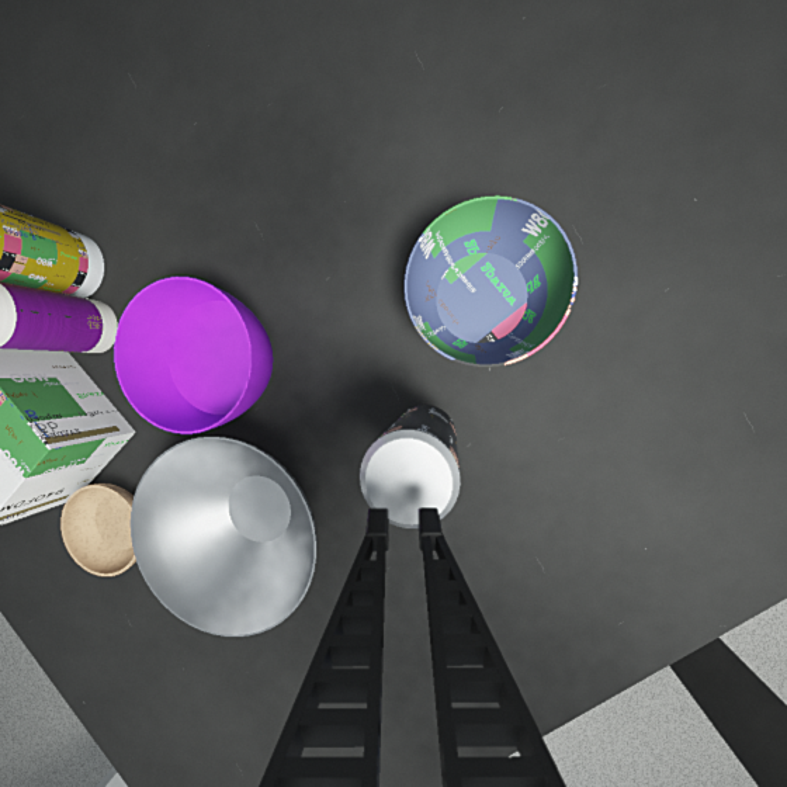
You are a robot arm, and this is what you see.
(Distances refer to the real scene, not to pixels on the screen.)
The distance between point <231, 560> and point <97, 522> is 17.1 centimeters.
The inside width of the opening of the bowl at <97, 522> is 9.0 centimeters.
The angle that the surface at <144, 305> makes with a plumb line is 4°.
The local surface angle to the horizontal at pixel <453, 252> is 57°.
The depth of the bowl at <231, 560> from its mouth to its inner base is 5.9 centimeters.
